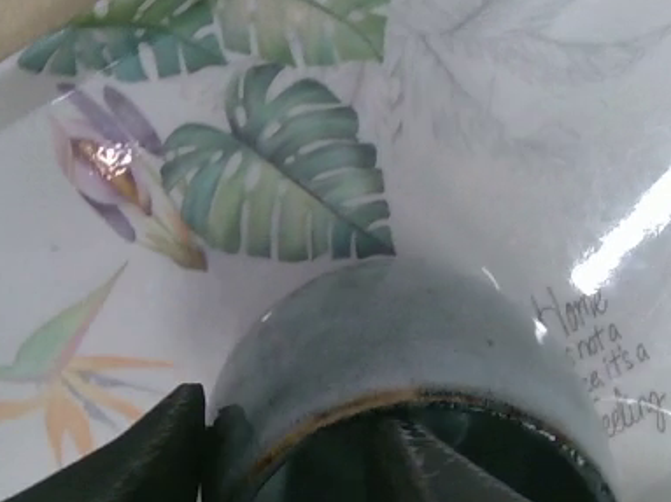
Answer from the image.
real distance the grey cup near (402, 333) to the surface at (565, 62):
10 cm
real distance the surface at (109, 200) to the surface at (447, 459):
13 cm
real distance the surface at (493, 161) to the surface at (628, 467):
11 cm
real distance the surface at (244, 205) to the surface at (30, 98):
6 cm
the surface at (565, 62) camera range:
19 cm
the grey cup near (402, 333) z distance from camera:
14 cm
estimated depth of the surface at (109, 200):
19 cm
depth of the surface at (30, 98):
18 cm
